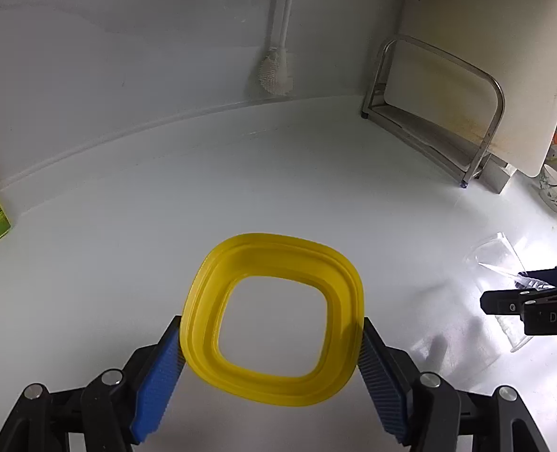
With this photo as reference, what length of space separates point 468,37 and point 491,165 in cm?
21.2

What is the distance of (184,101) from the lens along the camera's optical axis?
292 millimetres

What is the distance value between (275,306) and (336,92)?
358mm

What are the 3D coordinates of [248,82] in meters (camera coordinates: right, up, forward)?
(-0.036, 0.177, 0.326)

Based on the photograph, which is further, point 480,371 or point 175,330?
point 480,371

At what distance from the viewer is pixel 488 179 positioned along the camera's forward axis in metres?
0.393

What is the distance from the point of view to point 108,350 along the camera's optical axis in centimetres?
15.5

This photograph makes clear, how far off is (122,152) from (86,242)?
0.374 ft

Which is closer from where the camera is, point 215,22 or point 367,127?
point 215,22

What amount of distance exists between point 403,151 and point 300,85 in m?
0.182

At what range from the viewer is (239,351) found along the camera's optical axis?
17.2 cm

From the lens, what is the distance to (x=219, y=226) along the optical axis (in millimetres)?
247

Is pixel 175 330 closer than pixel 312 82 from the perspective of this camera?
Yes

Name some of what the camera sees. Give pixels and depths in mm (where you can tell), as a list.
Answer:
- yellow plastic ring [274, 323]
- rack [437, 119]: 371 mm

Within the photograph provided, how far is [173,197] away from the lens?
0.267 metres

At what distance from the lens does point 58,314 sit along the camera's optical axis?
0.536 ft

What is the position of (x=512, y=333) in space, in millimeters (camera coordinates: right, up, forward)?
(230, -99, 199)

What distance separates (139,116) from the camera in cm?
27.0
